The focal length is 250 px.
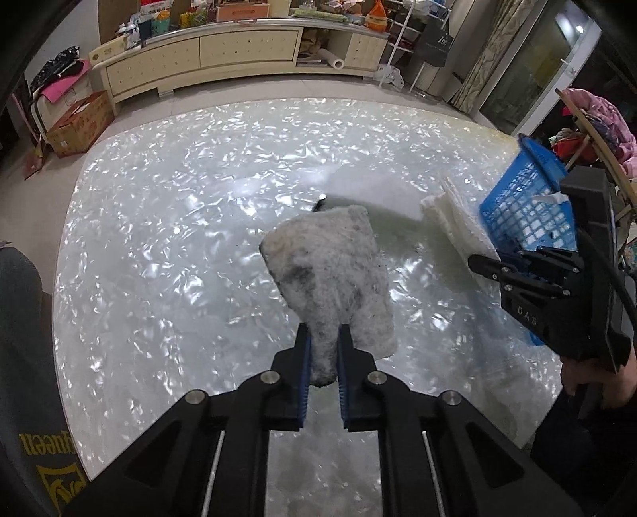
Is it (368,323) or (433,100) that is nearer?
(368,323)

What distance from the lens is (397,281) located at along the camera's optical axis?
0.217 meters

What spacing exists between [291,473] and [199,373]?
103 millimetres

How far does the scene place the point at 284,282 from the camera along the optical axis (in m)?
0.116

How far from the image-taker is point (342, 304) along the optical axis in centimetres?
11.5

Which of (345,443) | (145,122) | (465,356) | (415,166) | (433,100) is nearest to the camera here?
(345,443)

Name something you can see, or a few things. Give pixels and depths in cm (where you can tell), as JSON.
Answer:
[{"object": "cream cabinet", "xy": [239, 56]}, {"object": "cardboard box", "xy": [80, 123]}, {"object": "shiny white table", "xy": [167, 247], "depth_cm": 18.4}, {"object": "blue basket", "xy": [526, 211], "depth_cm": 20.6}]

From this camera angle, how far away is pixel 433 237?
0.251 m

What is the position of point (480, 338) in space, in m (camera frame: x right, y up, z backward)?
(0.168, -0.076, -0.211)

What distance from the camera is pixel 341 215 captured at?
0.139 m

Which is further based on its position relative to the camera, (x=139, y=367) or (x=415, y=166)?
(x=415, y=166)

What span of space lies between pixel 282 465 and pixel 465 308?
0.739ft

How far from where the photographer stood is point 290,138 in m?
0.271

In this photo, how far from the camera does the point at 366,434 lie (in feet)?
0.511

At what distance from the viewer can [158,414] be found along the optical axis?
0.127 metres

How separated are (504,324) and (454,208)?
0.504 feet

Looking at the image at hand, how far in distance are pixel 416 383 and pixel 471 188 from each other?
302 millimetres

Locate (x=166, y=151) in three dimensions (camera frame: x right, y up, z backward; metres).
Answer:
(-0.189, 0.139, -0.227)
